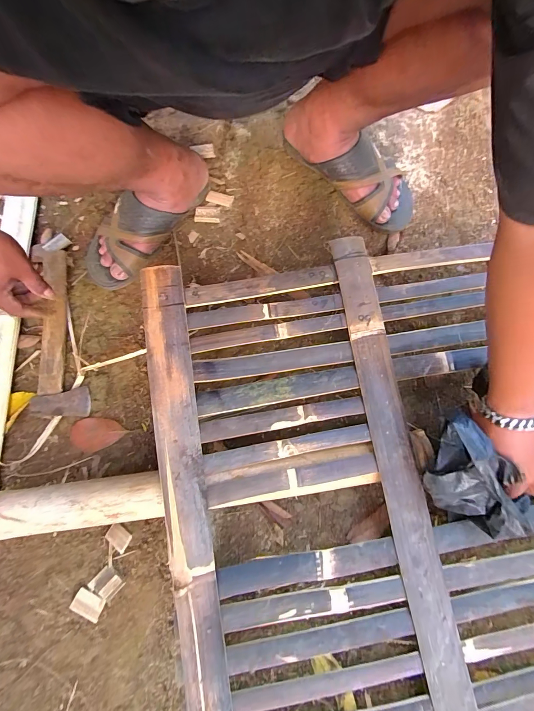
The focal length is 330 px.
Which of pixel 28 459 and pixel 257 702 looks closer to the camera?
pixel 257 702

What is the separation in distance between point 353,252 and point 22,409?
0.556 m

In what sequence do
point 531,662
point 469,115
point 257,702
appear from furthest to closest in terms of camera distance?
point 469,115 > point 531,662 > point 257,702

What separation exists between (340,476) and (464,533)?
0.172 meters

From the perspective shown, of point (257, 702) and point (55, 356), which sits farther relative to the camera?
point (55, 356)

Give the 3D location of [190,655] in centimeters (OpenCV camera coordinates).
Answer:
(-8.6, 33.7, 36.7)

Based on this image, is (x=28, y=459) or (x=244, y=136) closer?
(x=28, y=459)

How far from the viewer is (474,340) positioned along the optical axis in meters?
0.457

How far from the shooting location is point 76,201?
607 mm

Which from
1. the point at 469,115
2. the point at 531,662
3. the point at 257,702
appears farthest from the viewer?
the point at 469,115

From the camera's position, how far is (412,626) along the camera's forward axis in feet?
1.289

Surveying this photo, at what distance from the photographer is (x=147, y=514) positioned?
0.414 m

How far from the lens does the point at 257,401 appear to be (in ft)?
1.414

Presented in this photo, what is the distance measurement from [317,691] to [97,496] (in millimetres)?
346

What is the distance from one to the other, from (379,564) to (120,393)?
1.429 ft

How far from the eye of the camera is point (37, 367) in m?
0.533

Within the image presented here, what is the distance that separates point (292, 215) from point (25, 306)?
0.448m

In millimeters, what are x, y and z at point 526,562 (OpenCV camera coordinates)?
(332, 265, 417)

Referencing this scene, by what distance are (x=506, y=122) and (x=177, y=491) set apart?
1.464 ft

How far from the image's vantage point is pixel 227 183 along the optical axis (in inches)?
23.36

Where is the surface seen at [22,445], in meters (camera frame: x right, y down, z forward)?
(-0.377, 0.139, 0.502)

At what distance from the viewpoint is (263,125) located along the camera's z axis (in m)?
0.614

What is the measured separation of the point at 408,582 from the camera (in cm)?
39.5
